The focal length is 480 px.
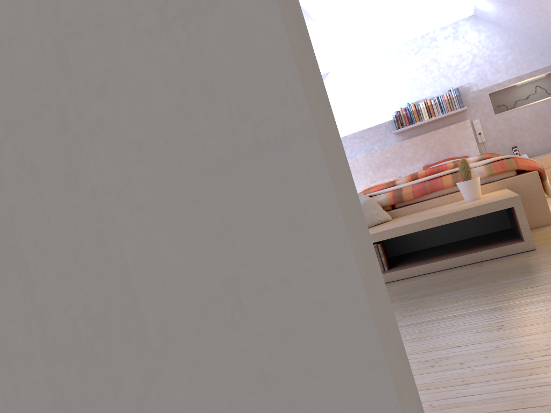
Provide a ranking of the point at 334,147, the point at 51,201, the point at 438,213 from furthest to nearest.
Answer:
the point at 438,213
the point at 51,201
the point at 334,147

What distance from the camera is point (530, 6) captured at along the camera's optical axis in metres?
4.72

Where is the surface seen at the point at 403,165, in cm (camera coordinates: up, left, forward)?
(53, -166, 619)

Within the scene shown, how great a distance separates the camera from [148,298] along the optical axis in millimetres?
1058

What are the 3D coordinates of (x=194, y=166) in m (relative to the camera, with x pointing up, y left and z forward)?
(0.08, 0.17, 0.99)

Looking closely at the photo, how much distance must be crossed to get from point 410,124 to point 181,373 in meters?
5.49

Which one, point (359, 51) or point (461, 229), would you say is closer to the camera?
point (461, 229)

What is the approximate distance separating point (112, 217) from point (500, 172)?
9.48 feet

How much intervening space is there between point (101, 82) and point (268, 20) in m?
0.40

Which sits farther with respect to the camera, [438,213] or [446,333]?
[438,213]

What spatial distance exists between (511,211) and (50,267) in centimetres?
251

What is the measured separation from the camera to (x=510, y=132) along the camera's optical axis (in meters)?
5.83

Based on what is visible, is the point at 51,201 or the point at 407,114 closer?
the point at 51,201

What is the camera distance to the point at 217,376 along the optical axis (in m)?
1.02

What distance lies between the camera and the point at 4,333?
1218mm

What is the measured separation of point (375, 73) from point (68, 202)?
576 cm

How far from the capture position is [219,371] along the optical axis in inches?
39.9

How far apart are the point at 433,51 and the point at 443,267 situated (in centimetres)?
417

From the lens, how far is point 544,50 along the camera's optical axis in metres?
5.62

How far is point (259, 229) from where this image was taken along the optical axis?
952 mm

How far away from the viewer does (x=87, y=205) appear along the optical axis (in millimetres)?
1091

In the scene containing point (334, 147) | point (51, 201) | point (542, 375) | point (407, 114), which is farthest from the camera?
point (407, 114)

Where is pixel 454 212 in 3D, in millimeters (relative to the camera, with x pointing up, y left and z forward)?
(-35, -1000, 2668)
